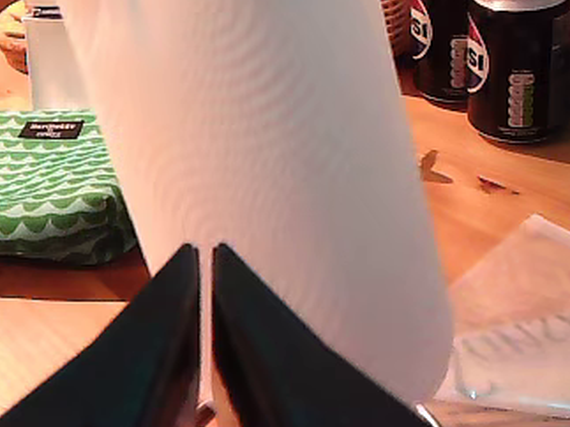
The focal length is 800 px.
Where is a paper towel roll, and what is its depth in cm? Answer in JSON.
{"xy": [225, 18], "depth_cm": 21.4}
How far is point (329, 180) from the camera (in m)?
0.231
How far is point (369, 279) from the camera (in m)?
0.246
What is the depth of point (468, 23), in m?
0.554
